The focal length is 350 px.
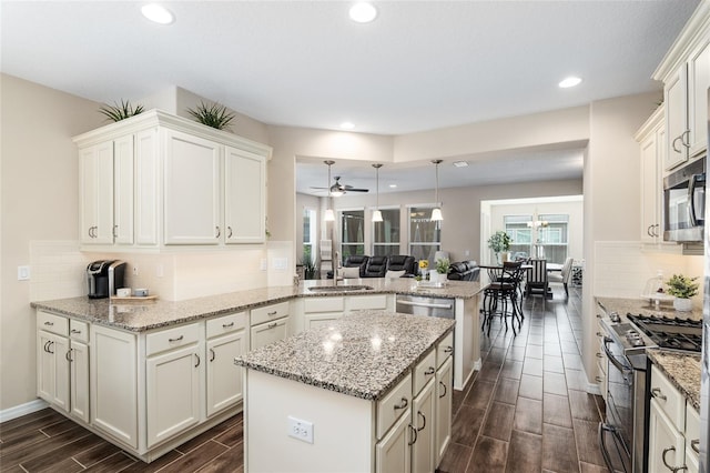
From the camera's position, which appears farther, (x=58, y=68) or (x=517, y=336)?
(x=517, y=336)

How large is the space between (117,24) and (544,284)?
904 centimetres

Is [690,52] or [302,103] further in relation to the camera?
[302,103]

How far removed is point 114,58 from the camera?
2496mm

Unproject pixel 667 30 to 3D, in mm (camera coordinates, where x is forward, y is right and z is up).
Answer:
(2174, 1950, 1285)

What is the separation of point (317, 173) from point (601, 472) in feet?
20.5

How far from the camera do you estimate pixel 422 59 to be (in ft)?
8.30

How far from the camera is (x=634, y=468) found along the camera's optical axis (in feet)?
5.83

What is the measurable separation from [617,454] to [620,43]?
2.60 metres

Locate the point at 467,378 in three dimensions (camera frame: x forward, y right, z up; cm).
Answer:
(358, 116, -146)

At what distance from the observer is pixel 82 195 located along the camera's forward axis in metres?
3.09

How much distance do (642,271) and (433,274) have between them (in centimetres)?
194

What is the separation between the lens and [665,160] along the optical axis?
2213 mm

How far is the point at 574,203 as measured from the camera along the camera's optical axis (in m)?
10.7

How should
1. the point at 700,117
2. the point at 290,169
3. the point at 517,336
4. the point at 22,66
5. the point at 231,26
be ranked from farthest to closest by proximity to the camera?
the point at 517,336 → the point at 290,169 → the point at 22,66 → the point at 231,26 → the point at 700,117

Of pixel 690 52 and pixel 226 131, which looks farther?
pixel 226 131

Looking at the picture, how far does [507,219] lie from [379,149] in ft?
28.0

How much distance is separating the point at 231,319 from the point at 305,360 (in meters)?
1.42

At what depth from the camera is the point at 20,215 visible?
2.78m

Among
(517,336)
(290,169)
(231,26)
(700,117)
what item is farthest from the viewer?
(517,336)

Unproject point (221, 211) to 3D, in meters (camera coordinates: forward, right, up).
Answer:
(3.02, -1.16, 0.22)

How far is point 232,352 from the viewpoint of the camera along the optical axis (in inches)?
108

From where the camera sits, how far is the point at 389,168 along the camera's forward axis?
4.82 m
